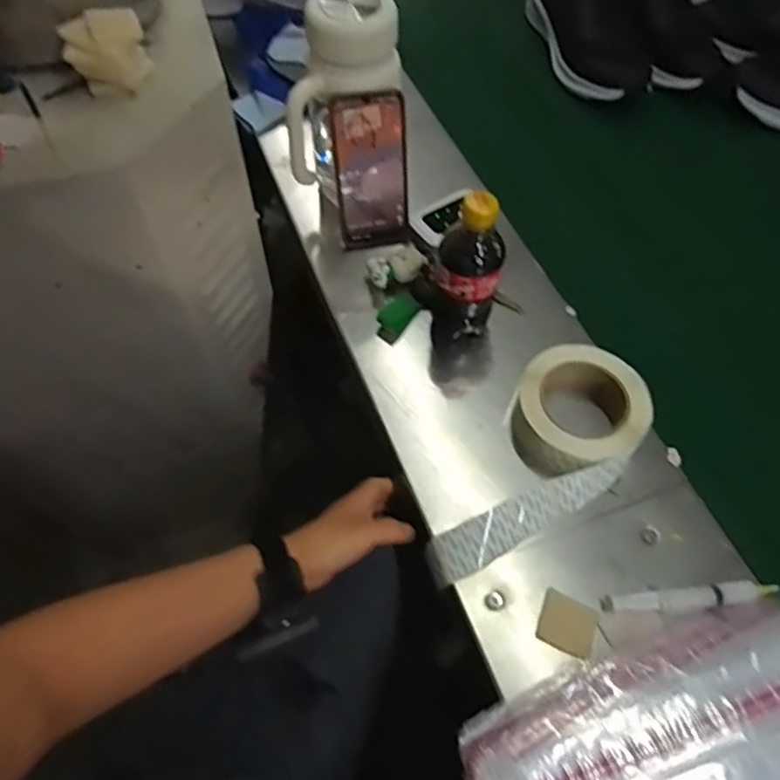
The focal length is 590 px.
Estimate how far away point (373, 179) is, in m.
0.629
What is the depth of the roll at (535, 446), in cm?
52.3
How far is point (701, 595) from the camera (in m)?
0.476
